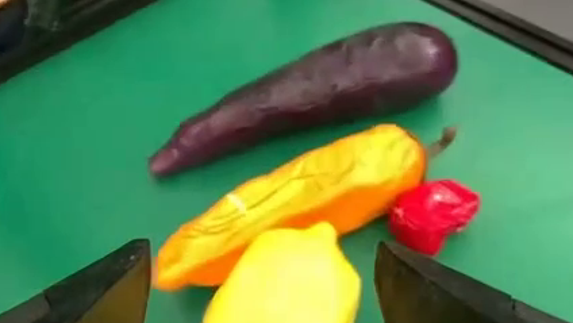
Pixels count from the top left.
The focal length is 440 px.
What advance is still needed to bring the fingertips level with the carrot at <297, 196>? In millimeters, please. around 68 mm
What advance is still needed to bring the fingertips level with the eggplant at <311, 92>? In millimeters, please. around 114 mm
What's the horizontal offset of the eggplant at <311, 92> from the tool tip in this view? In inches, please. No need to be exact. right by 1 in
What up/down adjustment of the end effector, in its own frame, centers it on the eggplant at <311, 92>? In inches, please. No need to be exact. up by 1 in
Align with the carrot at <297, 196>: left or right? right
